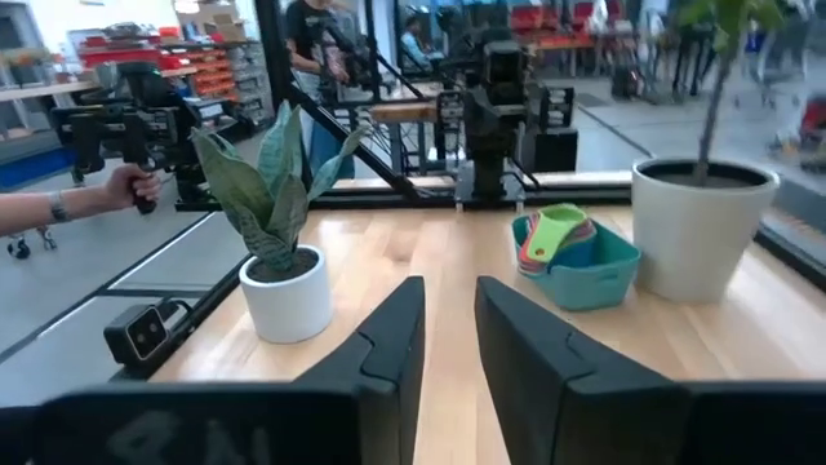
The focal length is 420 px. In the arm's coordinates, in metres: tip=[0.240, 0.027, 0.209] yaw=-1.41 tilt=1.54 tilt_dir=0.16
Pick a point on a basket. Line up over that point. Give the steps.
Basket: pixel (593, 280)
Where the gripper would land: below the image
Error right in the image ≈ 0.170 m
Error up in the image ≈ 0.302 m
Image right, in the arm's axes = (cos(yaw), sin(yaw)) = (cos(-1.41), sin(-1.41)) = (0.160, -0.987)
Image up, in the arm's axes = (-sin(yaw), cos(yaw)) = (0.987, 0.160)
Move = error right × image right + error up × image up = 0.170 × (0.160, -0.987) + 0.302 × (0.987, 0.160) = (0.325, -0.119) m
Target = tip + move = (0.240, 0.027) + (0.325, -0.119) = (0.565, -0.092) m
Length of the move = √(0.325² + (-0.119)²) = 0.346 m
Lined up already (within 0.02 m)? 0.346 ≥ 0.02, so no
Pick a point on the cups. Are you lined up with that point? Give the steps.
Cups: pixel (555, 239)
Where the gripper would land: below the image
Error right in the image ≈ 0.139 m
Error up in the image ≈ 0.333 m
Image right, in the arm's axes = (cos(yaw), sin(yaw)) = (cos(-1.41), sin(-1.41)) = (0.160, -0.987)
Image up, in the arm's axes = (-sin(yaw), cos(yaw)) = (0.987, 0.160)
Move = error right × image right + error up × image up = 0.139 × (0.160, -0.987) + 0.333 × (0.987, 0.160) = (0.351, -0.084) m
Target = tip + move = (0.240, 0.027) + (0.351, -0.084) = (0.591, -0.057) m
Length of the move = √(0.351² + (-0.084)²) = 0.361 m
Lined up (within 0.02 m)? 0.361 ≥ 0.02, so no
